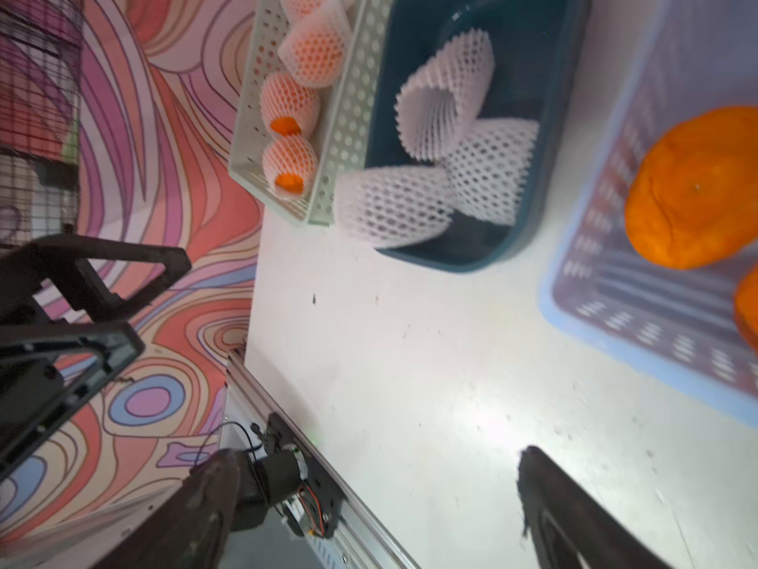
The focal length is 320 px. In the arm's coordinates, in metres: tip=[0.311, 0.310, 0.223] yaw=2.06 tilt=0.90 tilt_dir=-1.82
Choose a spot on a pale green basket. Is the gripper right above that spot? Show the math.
Pale green basket: at (338, 139)
Where the gripper would land: (567, 374)
Gap right in the image ≈ -0.192 m
Gap up in the image ≈ 0.218 m
Image right, in the arm's axes = (cos(yaw), sin(yaw)) = (cos(2.06), sin(2.06)) = (-0.470, 0.883)
Image up, in the arm's axes = (-sin(yaw), cos(yaw)) = (-0.883, -0.470)
Move = gap right · image right + gap up · image up = -0.192 · (-0.470, 0.883) + 0.218 · (-0.883, -0.470) = (-0.102, -0.272) m
Target = tip + move = (0.311, 0.310) + (-0.102, -0.272) = (0.209, 0.038) m
Length of the move = √((-0.102)² + (-0.272)²) = 0.290 m
Lined up (within 0.02 m)? 0.290 ≥ 0.02, so no
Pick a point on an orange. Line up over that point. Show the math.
Orange: at (717, 180)
Where the gripper would land: (567, 374)
Gap right in the image ≈ 0.084 m
Gap up in the image ≈ 0.105 m
Image right, in the arm's axes = (cos(yaw), sin(yaw)) = (cos(2.06), sin(2.06)) = (-0.470, 0.883)
Image up, in the arm's axes = (-sin(yaw), cos(yaw)) = (-0.883, -0.470)
Move = gap right · image right + gap up · image up = 0.084 · (-0.470, 0.883) + 0.105 · (-0.883, -0.470) = (-0.132, 0.025) m
Target = tip + move = (0.311, 0.310) + (-0.132, 0.025) = (0.179, 0.335) m
Length of the move = √((-0.132)² + 0.025²) = 0.134 m
Lined up to begin with (within 0.02 m)? 0.134 ≥ 0.02, so no
